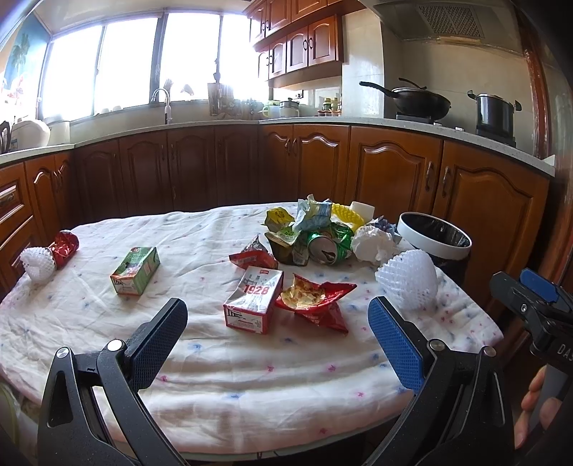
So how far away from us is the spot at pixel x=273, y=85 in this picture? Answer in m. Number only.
1.996

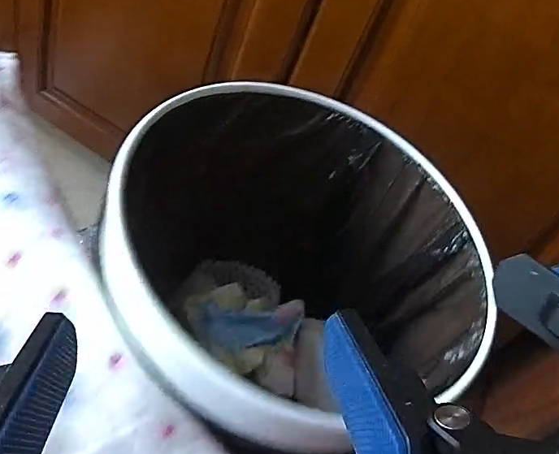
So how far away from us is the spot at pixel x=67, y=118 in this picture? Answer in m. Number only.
0.761

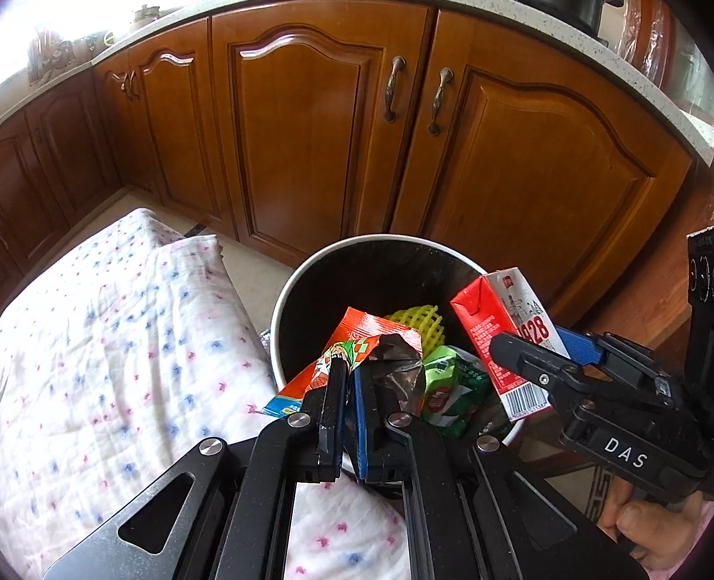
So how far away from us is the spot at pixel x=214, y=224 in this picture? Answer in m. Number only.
0.832

